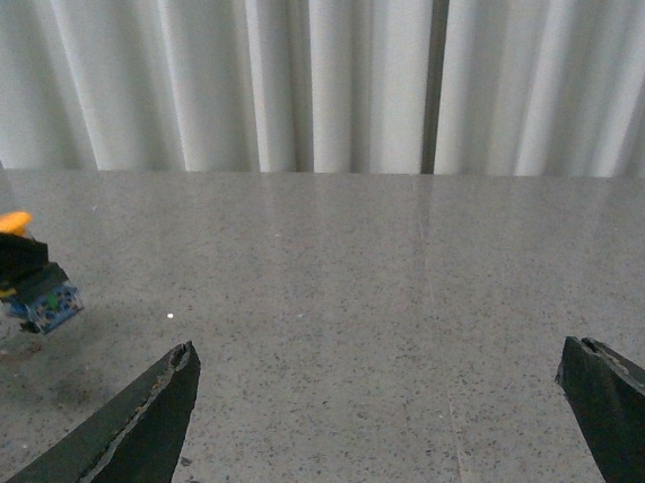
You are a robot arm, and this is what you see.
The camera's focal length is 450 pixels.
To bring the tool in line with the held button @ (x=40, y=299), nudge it left.
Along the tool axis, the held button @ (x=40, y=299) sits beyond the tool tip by 15.9 cm.
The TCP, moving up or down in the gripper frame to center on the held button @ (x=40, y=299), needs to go 10.1 cm down.
